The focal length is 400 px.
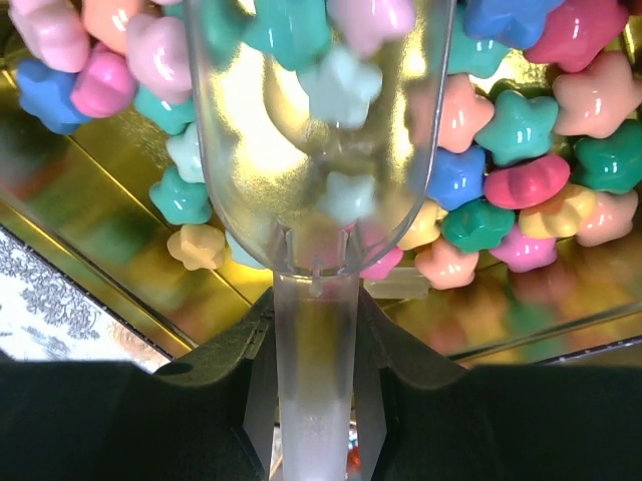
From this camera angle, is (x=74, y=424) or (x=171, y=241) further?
(x=171, y=241)

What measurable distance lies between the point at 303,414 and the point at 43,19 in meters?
0.134

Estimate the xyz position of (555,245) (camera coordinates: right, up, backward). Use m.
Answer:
(0.085, 0.000, -0.141)

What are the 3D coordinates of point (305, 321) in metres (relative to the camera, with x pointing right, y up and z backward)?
(-0.005, -0.022, -0.112)

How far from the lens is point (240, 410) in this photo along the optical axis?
6.2 centimetres

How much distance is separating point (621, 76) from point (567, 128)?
0.056 feet

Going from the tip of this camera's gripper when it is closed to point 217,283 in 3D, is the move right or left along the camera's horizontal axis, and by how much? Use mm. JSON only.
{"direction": "left", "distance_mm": 46}

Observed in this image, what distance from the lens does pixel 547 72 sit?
11.3 centimetres

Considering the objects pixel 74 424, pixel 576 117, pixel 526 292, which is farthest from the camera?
pixel 526 292

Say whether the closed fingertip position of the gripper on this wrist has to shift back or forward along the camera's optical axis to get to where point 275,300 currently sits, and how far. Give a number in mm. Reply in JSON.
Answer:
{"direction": "back", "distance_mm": 33}

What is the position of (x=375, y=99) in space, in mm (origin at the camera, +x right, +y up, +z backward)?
(13, 34, -91)

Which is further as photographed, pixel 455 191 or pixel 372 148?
pixel 455 191

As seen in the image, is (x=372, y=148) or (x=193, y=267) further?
(x=193, y=267)

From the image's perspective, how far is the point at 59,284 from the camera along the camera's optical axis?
0.212m

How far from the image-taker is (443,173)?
126 millimetres

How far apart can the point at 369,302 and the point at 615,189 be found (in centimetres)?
8.5

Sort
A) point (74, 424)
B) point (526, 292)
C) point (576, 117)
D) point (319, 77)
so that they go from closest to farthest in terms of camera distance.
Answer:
1. point (74, 424)
2. point (319, 77)
3. point (576, 117)
4. point (526, 292)

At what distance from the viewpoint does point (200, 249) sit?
15.5cm

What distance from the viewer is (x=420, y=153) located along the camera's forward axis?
4.02 inches

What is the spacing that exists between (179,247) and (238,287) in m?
0.041

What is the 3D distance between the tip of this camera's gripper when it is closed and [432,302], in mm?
54

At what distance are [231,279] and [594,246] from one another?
14.7cm

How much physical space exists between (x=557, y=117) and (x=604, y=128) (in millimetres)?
13

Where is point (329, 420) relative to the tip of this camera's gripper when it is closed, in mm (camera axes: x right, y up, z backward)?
(4, -35, 29)

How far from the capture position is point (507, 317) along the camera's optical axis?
14.8 centimetres

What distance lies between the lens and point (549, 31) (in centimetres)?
9.7

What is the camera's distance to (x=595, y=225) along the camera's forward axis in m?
0.130
